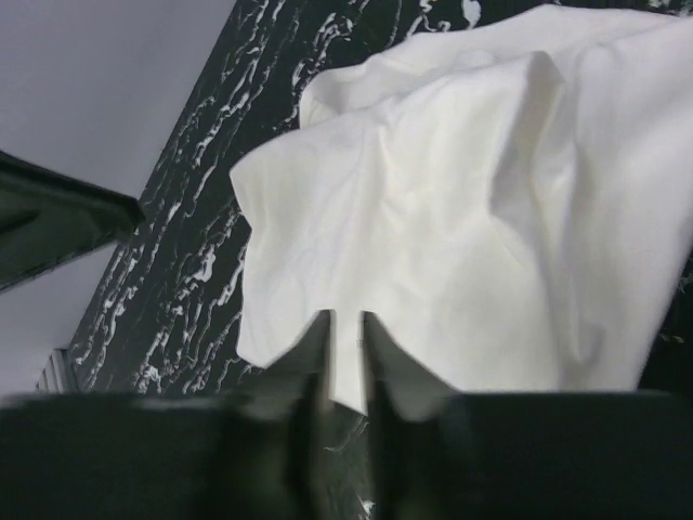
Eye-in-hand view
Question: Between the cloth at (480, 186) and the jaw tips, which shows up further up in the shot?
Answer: The cloth at (480, 186)

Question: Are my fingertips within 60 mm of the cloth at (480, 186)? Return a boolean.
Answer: False

